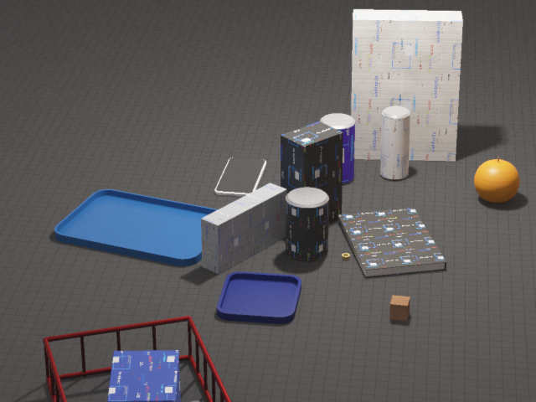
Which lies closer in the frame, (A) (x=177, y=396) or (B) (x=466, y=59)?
(A) (x=177, y=396)

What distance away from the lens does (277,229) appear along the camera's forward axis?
2827mm

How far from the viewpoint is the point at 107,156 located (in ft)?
10.356

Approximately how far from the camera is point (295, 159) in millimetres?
2820

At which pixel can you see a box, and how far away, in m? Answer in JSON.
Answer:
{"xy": [243, 228], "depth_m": 2.750}

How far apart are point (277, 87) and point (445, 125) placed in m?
0.496

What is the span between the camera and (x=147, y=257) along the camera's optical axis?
2.780 metres

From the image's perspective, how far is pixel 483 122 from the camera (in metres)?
3.290

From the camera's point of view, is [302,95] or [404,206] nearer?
[404,206]

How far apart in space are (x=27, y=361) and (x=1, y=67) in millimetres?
1222

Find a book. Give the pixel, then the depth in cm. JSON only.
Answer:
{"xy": [390, 242], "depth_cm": 280.3}

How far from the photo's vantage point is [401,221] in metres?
2.872

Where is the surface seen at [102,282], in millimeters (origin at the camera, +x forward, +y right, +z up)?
(2713, -277, -137)

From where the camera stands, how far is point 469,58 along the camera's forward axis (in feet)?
11.823

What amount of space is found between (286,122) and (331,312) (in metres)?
0.758

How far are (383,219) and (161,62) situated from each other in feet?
2.971

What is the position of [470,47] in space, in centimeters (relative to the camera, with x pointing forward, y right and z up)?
(366.2, 45.8, 34.8)

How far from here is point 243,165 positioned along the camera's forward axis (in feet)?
10.161

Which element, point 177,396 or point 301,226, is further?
point 301,226
